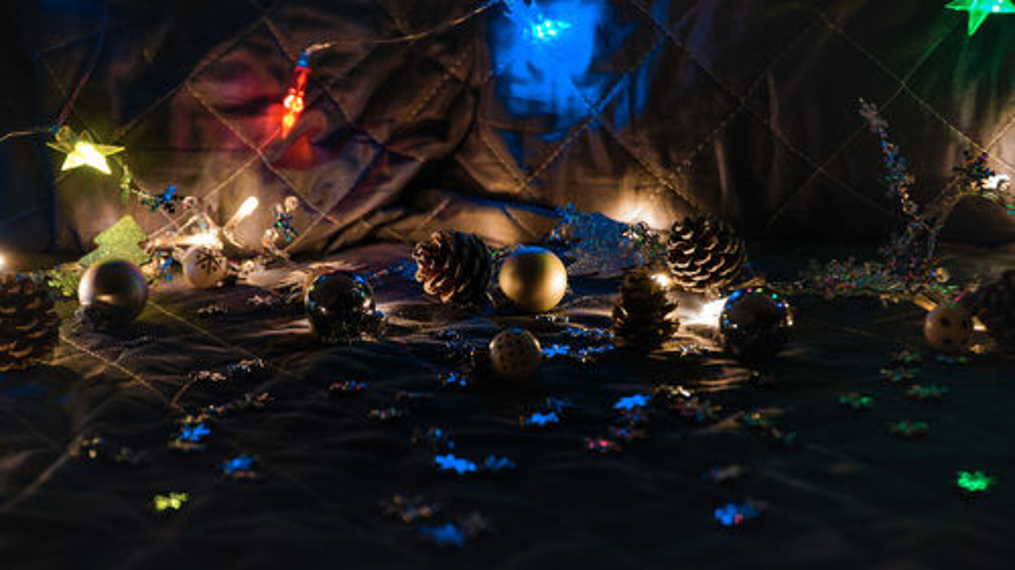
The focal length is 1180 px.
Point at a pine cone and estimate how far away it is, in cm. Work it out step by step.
Pixel: (642, 313)
Edges: (640, 266), (646, 351)
Size in the image = √((646 - 640)² + (351 - 266)²) = 85 px
Actual size ≈ 4.6 cm
Depth = focal length · actual size / size in the image = 1180 · 4.6 / 85 = 63.9 cm
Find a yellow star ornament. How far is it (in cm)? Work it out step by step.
Pixel: (82, 151)
Edges: (47, 143), (122, 151)
Size in the image = √((122 - 47)² + (151 - 143)²) = 75 px
Actual size ≈ 5.0 cm
Depth = focal length · actual size / size in the image = 1180 · 5.0 / 75 = 78.7 cm
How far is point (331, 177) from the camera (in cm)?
87.8
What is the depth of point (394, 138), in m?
0.892
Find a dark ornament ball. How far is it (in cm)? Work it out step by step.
Pixel: (340, 307)
Edges: (313, 278), (366, 331)
Size in the image = √((366 - 313)² + (331 - 278)²) = 75 px
Actual size ≈ 4.1 cm
Depth = focal length · actual size / size in the image = 1180 · 4.1 / 75 = 64.5 cm
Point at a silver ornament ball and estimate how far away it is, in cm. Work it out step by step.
Pixel: (112, 293)
Edges: (82, 309), (143, 278)
Size in the image = √((143 - 82)² + (309 - 278)²) = 68 px
Actual size ≈ 4.0 cm
Depth = focal length · actual size / size in the image = 1180 · 4.0 / 68 = 69.4 cm
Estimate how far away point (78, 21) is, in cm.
82.4
